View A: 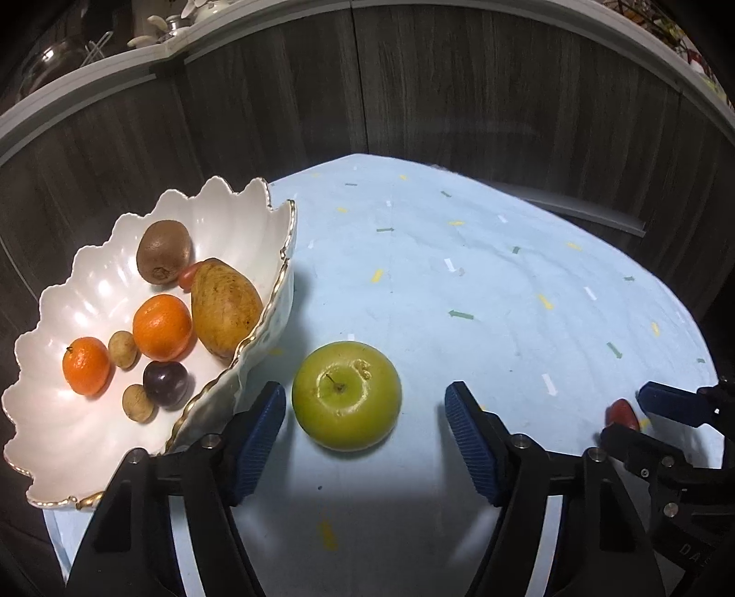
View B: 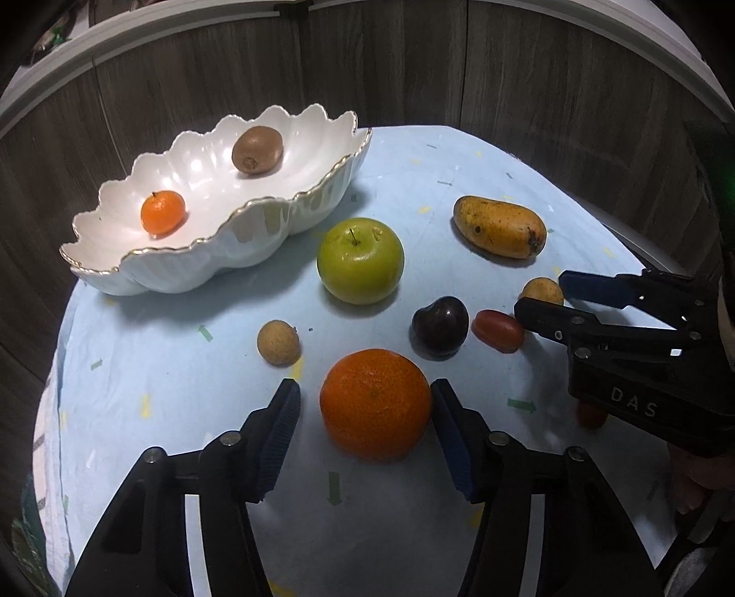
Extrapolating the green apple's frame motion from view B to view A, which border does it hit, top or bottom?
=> bottom
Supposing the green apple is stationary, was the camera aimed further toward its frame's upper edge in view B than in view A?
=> no
